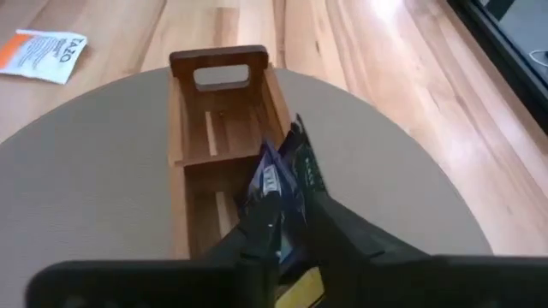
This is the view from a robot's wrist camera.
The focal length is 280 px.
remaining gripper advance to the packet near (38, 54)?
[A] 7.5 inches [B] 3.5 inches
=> A
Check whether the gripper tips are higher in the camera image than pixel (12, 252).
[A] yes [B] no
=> A
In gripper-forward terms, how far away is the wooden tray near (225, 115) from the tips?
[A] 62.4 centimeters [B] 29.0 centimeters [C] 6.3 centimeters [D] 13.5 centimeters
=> D
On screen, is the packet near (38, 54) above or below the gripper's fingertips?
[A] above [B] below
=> A
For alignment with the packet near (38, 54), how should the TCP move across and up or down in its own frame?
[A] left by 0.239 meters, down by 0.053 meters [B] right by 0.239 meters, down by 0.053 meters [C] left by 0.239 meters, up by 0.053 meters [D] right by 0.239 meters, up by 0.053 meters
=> C
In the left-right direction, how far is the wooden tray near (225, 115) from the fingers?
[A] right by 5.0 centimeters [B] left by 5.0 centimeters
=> B
